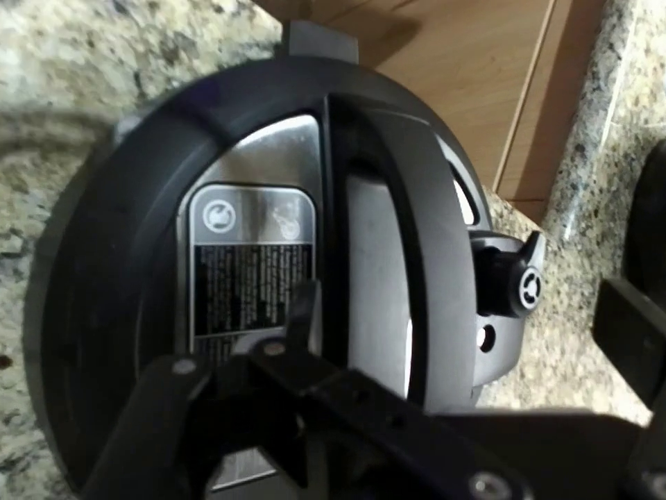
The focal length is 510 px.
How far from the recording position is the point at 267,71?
19.2 cm

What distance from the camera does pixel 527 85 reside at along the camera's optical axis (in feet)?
1.715

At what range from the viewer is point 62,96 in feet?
0.619

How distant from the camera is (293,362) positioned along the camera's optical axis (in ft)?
0.367

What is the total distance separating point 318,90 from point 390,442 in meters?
0.150

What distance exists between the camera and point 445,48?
2.188 ft

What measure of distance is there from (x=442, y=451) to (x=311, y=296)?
75mm

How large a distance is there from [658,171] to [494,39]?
259 millimetres

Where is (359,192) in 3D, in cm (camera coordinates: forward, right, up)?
(18.9, 1.0, 2.1)

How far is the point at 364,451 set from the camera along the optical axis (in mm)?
82

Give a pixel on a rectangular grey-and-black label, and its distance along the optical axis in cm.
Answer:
(252, 292), 18.2 cm

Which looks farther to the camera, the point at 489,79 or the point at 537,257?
the point at 489,79

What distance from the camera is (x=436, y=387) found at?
163mm

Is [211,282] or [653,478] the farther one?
[211,282]

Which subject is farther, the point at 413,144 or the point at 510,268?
the point at 510,268

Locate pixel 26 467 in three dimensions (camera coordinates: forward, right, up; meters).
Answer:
(0.188, -0.108, -0.077)

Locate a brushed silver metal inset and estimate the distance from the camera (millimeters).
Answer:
(266, 148), 185 millimeters

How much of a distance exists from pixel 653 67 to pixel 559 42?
93 mm

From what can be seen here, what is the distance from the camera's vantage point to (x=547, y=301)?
37.8 cm
